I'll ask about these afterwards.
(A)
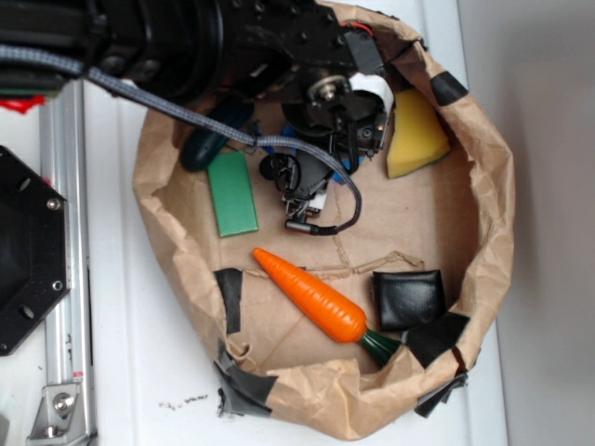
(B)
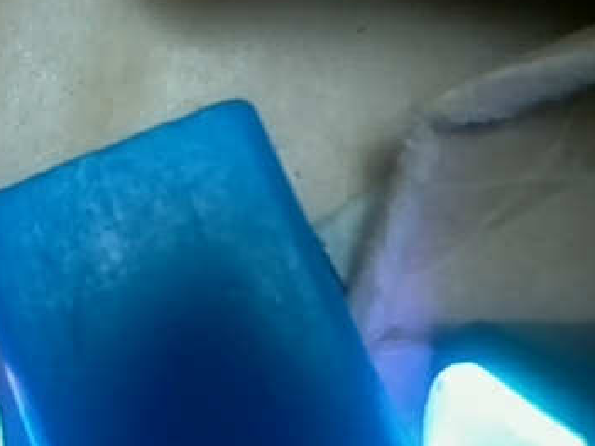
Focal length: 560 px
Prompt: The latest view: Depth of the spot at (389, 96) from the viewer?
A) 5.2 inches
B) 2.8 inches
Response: B) 2.8 inches

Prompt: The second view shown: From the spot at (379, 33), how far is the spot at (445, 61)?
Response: 0.4 inches

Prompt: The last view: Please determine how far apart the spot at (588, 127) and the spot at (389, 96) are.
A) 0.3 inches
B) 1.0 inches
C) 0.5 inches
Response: B) 1.0 inches

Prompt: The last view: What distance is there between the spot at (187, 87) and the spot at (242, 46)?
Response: 0.3 inches

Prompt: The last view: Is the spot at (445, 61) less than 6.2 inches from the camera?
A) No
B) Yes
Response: B) Yes

